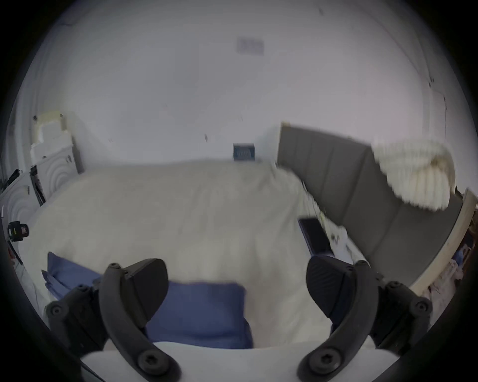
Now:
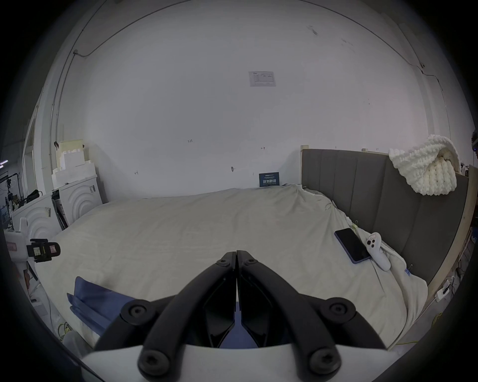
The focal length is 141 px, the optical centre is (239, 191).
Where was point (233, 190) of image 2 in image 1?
[204, 161]
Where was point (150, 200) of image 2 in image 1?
[122, 169]
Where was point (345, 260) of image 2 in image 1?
[304, 252]
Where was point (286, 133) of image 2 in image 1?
[268, 107]
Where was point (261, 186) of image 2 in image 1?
[235, 158]
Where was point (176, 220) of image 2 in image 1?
[141, 192]
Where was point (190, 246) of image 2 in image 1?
[148, 219]
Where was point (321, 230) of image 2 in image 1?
[283, 214]
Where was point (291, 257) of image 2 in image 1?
[245, 240]
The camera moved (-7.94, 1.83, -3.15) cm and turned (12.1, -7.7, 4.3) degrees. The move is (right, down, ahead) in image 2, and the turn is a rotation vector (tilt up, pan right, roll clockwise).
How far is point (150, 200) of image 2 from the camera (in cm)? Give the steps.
In image 1: (122, 169)
Lens distortion: too large to triangulate
Estimated depth ≈ 109.3 cm
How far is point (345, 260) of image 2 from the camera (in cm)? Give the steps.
In image 1: (304, 252)
Lens distortion: too large to triangulate
Estimated depth ≈ 31.9 cm
